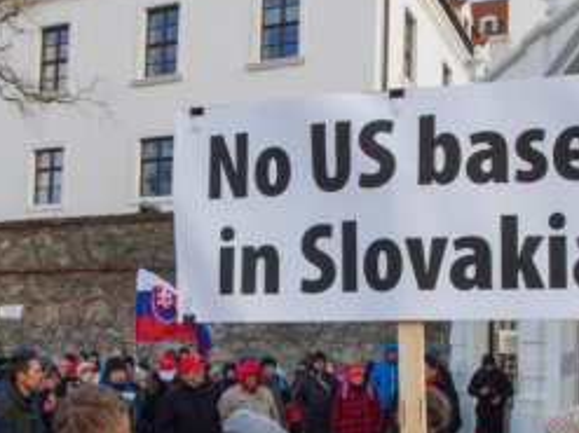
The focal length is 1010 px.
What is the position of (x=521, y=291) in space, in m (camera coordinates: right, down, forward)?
(0.76, 0.25, 3.34)

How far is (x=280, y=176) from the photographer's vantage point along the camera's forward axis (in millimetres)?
3646

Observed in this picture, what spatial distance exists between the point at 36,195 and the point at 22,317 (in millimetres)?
4731

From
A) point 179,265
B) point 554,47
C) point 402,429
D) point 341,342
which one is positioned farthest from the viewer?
point 341,342

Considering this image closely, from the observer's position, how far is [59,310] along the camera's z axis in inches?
984

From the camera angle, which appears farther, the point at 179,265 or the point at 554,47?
the point at 554,47

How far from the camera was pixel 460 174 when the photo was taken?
342cm

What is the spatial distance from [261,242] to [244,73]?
76.2 feet

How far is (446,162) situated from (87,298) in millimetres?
22070

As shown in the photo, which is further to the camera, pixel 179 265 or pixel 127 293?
pixel 127 293

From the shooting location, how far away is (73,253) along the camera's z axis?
82.6ft

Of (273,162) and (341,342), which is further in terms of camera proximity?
(341,342)

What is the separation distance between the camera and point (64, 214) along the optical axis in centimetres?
2811

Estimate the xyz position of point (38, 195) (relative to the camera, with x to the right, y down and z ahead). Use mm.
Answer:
(-7163, -588, 28916)

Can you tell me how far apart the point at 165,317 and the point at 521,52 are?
5.67 meters

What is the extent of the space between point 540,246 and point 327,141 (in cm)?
81

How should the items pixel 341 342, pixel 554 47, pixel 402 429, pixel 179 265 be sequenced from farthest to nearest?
pixel 341 342 > pixel 554 47 > pixel 179 265 > pixel 402 429

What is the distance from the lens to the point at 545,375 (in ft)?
38.7

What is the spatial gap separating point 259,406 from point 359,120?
271 inches

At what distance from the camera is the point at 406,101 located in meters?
3.47

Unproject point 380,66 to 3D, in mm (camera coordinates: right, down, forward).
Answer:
(2237, -3656, 25182)

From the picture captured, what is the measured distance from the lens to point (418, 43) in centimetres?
2841

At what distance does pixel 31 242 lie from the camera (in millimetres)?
25717
